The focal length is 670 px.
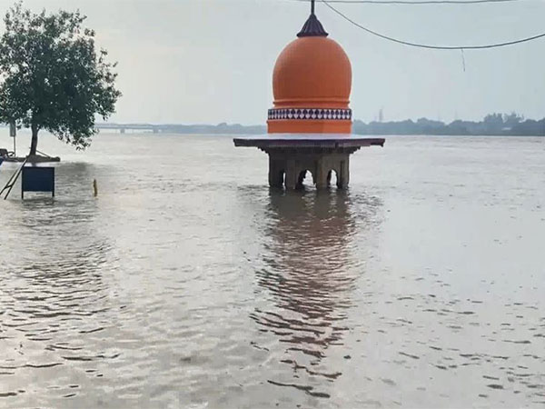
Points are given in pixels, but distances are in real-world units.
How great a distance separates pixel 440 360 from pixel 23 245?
28.6 ft

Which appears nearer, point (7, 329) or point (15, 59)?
point (7, 329)

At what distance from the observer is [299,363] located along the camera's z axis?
6.50m

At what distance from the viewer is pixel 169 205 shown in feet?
65.2

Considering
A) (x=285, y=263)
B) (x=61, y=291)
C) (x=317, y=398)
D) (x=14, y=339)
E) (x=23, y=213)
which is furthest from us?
(x=23, y=213)

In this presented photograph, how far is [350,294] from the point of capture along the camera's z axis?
9.13 metres

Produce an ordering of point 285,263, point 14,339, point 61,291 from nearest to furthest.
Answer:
point 14,339 → point 61,291 → point 285,263

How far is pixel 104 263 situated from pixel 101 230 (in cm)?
374

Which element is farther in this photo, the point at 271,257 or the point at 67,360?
the point at 271,257

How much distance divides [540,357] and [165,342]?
3.84 meters

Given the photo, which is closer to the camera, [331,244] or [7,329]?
[7,329]

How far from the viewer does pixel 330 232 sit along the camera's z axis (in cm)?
1473

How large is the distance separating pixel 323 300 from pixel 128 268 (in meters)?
3.52

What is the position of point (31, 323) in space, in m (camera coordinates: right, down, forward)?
(-2.74, 1.35, 7.64)

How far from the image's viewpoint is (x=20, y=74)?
4353 centimetres

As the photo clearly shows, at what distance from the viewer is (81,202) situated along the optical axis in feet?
66.5

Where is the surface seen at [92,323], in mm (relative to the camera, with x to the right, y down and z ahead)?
(-2056, 1352, 7672)

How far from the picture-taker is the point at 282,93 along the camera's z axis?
25.2m

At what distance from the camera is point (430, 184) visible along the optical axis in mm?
31125

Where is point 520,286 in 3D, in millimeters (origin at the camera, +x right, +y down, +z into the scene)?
(3653, 1213, 9930)

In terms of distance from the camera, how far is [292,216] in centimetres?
1738

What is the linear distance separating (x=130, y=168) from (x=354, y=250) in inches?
1182

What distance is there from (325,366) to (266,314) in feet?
6.11
